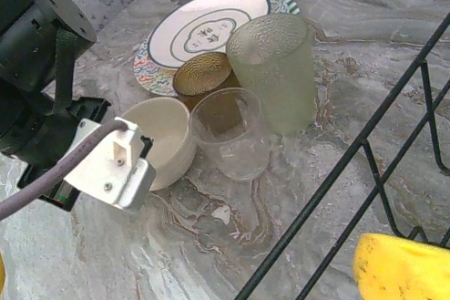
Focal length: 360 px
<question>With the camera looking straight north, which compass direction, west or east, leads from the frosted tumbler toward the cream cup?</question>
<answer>West</answer>
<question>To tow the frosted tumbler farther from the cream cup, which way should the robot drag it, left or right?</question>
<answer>Right</answer>
